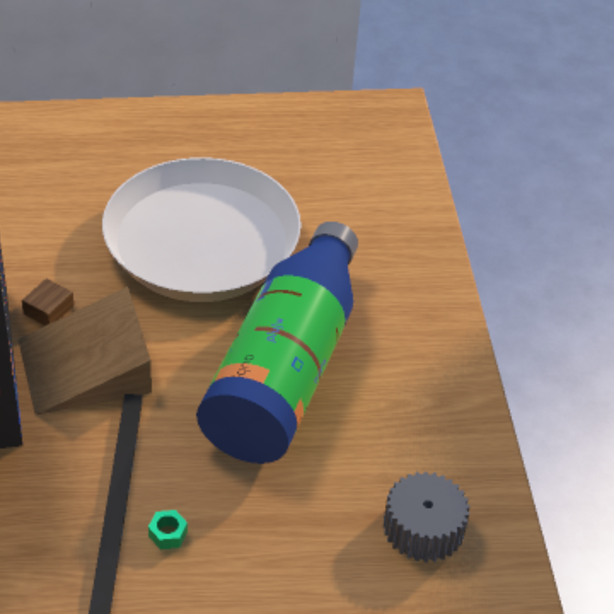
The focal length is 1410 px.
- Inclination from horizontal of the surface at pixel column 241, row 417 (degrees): 90 deg
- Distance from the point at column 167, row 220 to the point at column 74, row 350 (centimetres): 14.1 centimetres
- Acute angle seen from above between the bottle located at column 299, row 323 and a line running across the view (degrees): 71 deg
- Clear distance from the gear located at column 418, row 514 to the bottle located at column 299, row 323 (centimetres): 6.3 centimetres
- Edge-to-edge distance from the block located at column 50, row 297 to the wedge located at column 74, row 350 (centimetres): 0.4 centimetres
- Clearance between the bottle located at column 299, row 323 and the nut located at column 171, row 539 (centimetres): 5.5 centimetres
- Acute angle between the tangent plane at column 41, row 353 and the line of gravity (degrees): 67 deg
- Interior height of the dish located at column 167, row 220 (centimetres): 1.6 centimetres
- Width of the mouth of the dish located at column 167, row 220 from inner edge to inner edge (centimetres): 13.2 centimetres
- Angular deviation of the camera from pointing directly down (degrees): 44 deg
